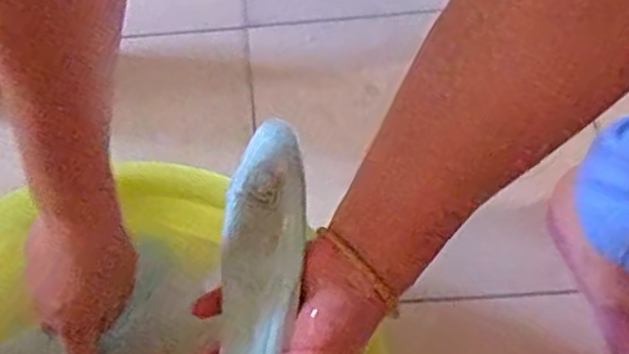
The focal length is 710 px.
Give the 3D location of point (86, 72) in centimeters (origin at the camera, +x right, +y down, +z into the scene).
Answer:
(-12.3, -5.6, 37.0)

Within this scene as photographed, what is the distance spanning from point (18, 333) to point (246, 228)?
0.646 ft

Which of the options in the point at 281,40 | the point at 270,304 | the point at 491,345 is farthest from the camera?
the point at 281,40

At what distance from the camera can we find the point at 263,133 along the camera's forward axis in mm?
450

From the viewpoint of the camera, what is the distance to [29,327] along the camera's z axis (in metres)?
0.497

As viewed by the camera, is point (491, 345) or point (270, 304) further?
point (491, 345)

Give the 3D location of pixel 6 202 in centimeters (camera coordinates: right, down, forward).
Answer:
(-23.2, 1.9, 51.1)

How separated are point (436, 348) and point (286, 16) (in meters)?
0.365

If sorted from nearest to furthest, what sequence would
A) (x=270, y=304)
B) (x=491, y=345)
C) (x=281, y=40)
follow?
(x=270, y=304) → (x=491, y=345) → (x=281, y=40)

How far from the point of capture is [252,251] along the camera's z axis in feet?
1.417

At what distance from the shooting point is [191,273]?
52.3 centimetres

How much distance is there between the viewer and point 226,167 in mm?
651

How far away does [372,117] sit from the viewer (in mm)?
666

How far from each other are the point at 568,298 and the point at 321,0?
364 mm

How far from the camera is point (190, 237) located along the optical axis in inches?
20.58

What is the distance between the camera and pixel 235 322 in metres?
0.437

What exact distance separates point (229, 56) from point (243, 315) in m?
0.335

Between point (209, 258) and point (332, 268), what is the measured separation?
0.154 meters

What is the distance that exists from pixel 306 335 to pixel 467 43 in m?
0.178

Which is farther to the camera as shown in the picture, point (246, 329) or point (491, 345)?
point (491, 345)

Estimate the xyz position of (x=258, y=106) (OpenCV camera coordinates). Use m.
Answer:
(-0.056, -0.067, 0.680)

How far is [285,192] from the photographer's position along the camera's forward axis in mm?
426

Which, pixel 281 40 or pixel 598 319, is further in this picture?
pixel 281 40
